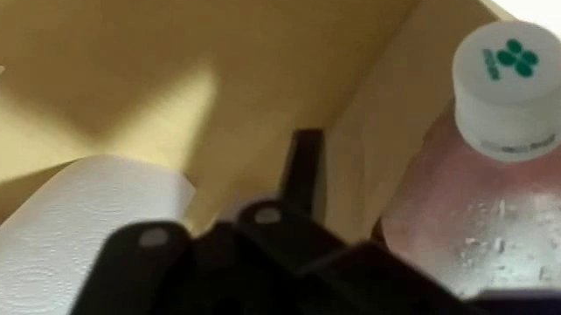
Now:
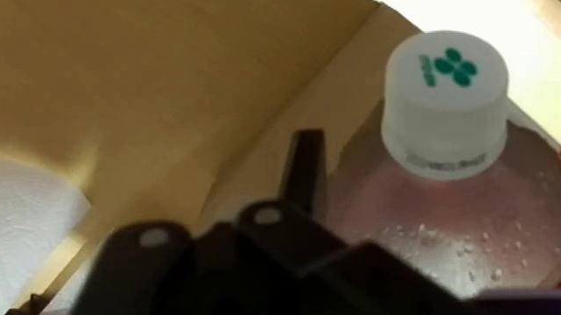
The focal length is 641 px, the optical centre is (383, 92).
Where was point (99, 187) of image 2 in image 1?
[200, 172]
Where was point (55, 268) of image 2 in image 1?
hidden
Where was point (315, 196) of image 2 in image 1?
on the gripper
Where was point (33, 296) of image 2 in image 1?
hidden
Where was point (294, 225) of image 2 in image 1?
on the gripper
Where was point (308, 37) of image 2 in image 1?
[373, 8]
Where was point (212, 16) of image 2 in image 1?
[281, 0]
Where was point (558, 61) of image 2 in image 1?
out of view
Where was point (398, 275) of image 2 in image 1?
on the gripper
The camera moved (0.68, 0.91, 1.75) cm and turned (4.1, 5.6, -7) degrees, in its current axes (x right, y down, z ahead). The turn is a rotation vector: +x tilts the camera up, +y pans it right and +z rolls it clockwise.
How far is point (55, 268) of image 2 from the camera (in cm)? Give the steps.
Same point in image 1: hidden, so can't triangulate
Depth by eye ≈ 54.3 cm
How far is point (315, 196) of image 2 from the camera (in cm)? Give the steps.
Same point in image 1: it moves with the camera, so can't triangulate
Depth by eye ≈ 13.0 cm
